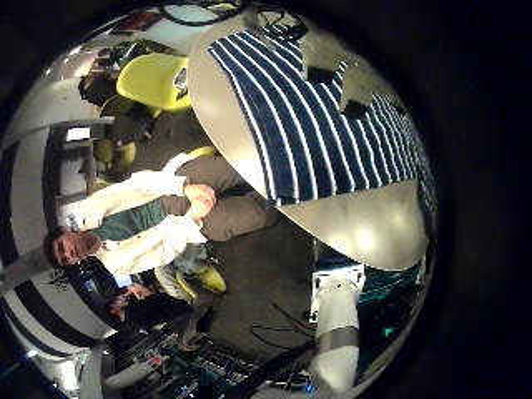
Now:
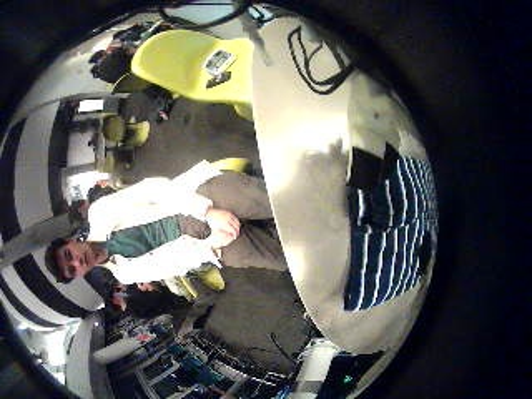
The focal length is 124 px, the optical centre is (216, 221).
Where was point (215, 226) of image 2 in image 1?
[192, 196]
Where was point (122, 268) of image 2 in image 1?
[111, 254]
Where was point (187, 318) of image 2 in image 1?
[189, 322]
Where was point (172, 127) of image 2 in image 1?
[155, 142]
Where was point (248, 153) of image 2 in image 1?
hidden
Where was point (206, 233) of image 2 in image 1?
[187, 207]
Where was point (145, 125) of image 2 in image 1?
[131, 146]
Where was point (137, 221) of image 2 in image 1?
[125, 206]
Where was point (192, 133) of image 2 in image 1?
[173, 145]
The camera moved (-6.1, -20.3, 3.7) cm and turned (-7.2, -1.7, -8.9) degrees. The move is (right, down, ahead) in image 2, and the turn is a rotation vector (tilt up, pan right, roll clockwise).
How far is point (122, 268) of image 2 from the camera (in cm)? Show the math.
Same point in image 1: (111, 254)
Lens distortion: too large to triangulate
Depth ≈ 46.4 cm
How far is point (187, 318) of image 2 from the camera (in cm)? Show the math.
Same point in image 1: (189, 322)
Lens distortion: too large to triangulate
Depth ≈ 96.0 cm
